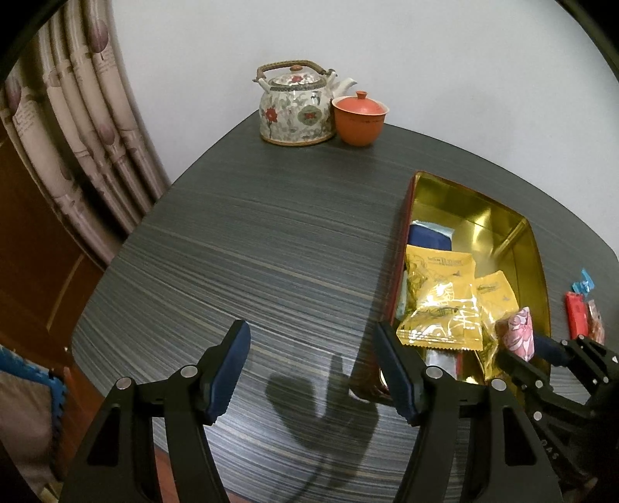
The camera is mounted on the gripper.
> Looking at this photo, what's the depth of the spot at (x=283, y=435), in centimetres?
14.7 cm.
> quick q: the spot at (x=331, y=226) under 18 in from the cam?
Yes.
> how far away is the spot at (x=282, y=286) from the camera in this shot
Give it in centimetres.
21.9 cm.
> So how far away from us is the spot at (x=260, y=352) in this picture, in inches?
7.3 in.
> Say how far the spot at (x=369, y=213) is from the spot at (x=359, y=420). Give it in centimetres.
21.7 cm.
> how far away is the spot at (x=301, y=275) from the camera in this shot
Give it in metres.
0.225 m.
